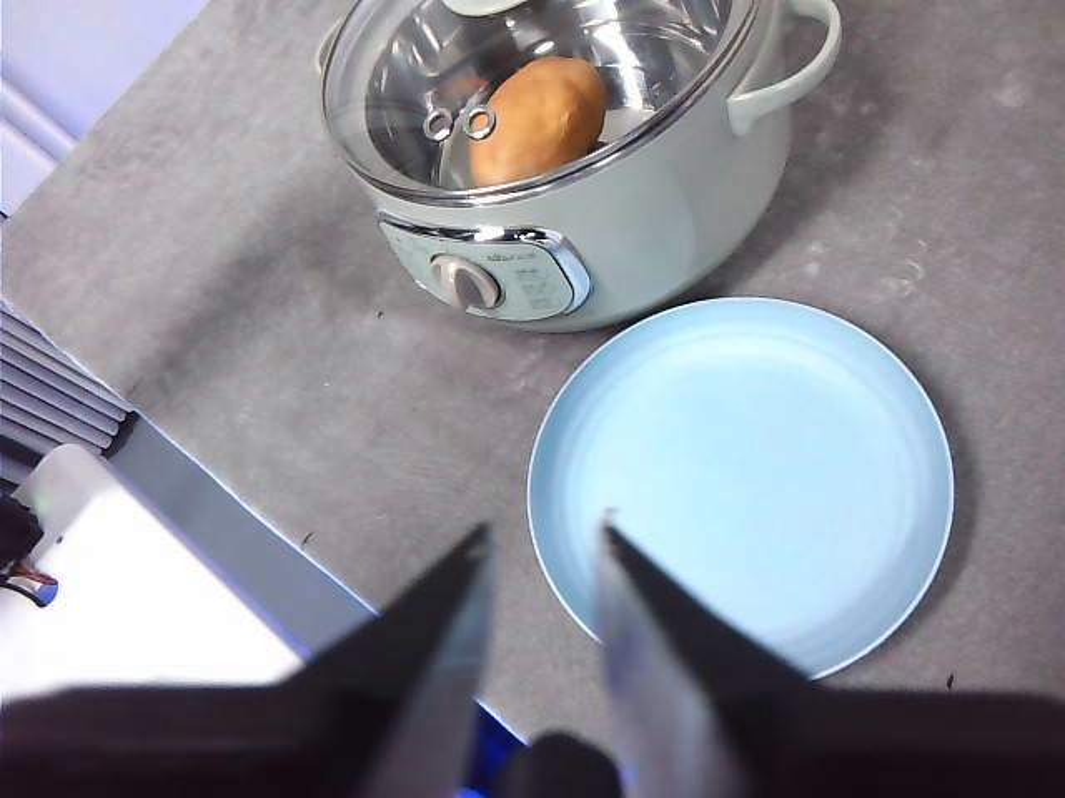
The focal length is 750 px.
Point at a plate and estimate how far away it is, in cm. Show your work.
Position in the image: (756, 439)
Endpoints: (536, 439), (950, 517)
Size in pixels = sqrt((950 - 536)^2 + (517 - 439)^2) = 421 px
True size: about 20.1 cm
Depth = focal length * true size / size in pixels = 750 * 20.1 / 421 = 35.8 cm
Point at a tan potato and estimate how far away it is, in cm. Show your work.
Position in the image: (549, 107)
Endpoints: (471, 143), (604, 90)
Size in pixels = sqrt((604 - 471)^2 + (143 - 90)^2) = 143 px
True size: about 7.9 cm
Depth = focal length * true size / size in pixels = 750 * 7.9 / 143 = 41.4 cm
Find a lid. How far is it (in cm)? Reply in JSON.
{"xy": [416, 67], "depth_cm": 45.9}
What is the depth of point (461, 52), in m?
0.47
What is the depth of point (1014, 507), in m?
0.34
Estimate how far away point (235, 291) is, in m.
0.58
